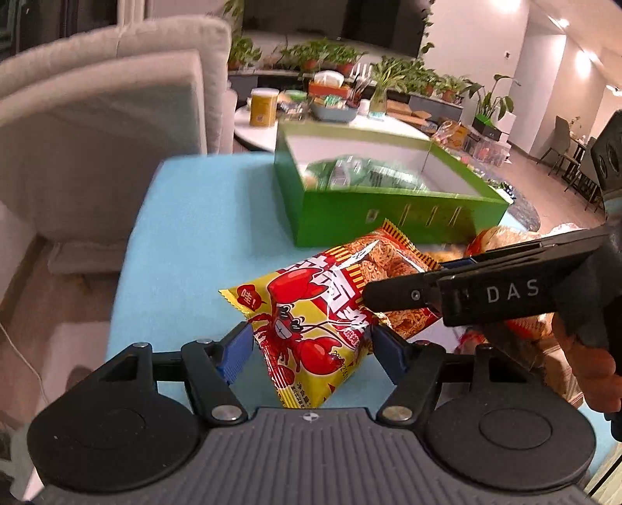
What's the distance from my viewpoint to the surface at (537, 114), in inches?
About 110.2 in from the camera.
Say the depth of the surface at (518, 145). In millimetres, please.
It's 3318 mm away.
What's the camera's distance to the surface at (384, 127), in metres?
Looks like 1.039 m.
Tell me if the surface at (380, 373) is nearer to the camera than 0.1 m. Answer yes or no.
No
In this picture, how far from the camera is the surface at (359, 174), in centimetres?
Roughly 28.5 cm from the viewpoint.
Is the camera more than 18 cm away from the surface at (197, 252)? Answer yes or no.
Yes
